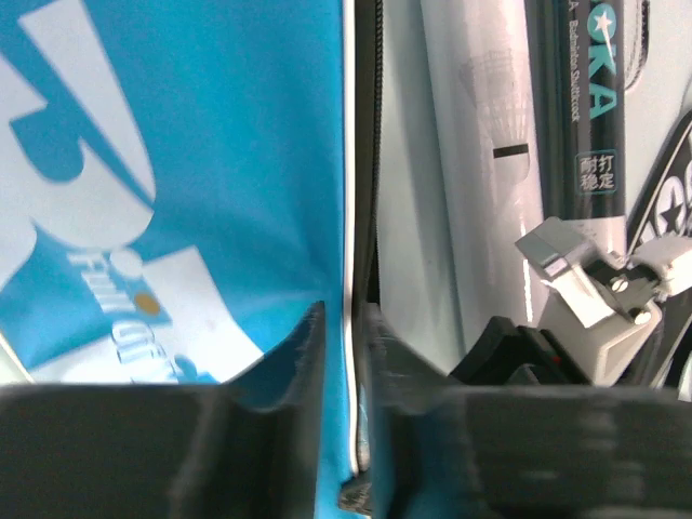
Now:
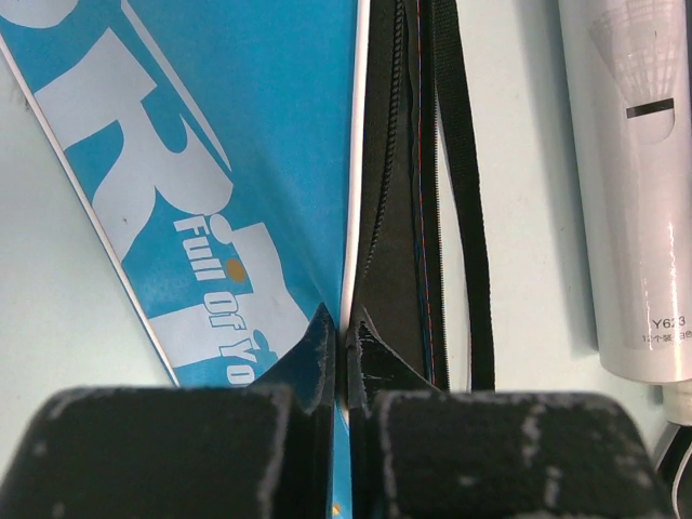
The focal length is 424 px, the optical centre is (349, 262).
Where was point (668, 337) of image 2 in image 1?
hidden
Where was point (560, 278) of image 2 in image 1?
[434, 310]
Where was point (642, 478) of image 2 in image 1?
on the gripper
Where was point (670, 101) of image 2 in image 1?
[526, 146]
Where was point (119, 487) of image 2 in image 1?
on the gripper
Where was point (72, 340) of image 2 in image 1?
out of view
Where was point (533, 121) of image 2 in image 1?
[409, 154]
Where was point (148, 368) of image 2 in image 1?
out of view
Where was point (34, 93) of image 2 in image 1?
out of view
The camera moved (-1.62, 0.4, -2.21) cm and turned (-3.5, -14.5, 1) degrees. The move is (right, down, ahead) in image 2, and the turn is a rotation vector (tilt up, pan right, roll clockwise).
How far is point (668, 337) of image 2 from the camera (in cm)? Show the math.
Same point in image 1: hidden, so can't triangulate
Depth by eye: about 28.6 cm
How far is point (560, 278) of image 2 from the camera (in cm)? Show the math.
Same point in image 1: (434, 310)
Lens distortion: small
Without the rotation = (434, 310) rotated by (3.5, 14.5, -1) degrees = (554, 284)
Disparity in x = 554 - 560 = -6 px, too small to triangulate
Depth by eye: about 32.7 cm
